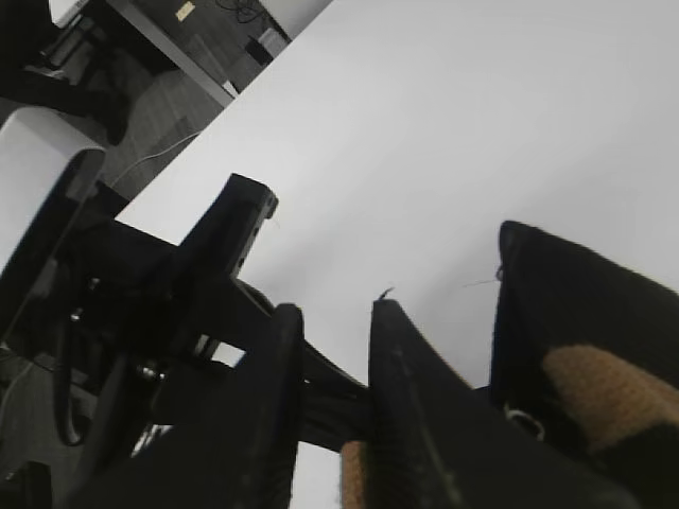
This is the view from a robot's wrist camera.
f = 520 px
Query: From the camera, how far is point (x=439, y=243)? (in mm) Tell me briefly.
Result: Seen from the camera, point (x=439, y=243) lies at a depth of 414 mm.
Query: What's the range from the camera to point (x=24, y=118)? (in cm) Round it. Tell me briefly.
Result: Measured from the camera, point (x=24, y=118) is 18 cm away.
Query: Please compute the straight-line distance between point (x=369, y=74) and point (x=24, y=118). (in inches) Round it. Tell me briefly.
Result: The 3D distance between point (x=369, y=74) and point (x=24, y=118) comes to 16 in.
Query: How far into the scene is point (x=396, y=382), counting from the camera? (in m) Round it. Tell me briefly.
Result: Looking through the camera, point (x=396, y=382) is about 0.09 m away.
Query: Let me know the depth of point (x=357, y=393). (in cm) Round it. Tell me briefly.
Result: Point (x=357, y=393) is at a depth of 21 cm.
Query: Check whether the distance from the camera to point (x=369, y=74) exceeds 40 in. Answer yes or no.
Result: no
